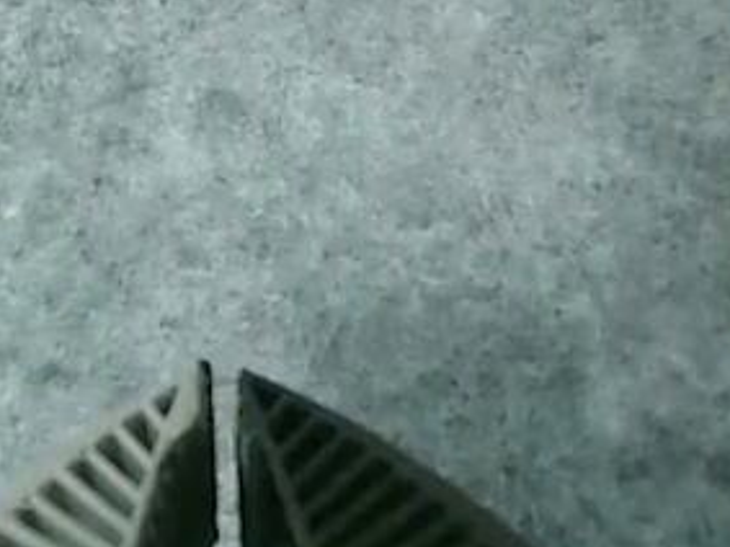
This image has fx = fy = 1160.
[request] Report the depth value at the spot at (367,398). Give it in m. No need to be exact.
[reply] 0.17 m
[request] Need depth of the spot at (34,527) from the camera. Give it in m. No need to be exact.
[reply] 0.10 m
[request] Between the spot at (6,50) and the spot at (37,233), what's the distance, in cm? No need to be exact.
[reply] 3 cm
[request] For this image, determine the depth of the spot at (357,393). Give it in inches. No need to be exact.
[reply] 7 in
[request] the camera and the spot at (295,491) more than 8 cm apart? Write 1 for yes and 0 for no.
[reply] 1
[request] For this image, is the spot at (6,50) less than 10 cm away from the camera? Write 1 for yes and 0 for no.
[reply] 0
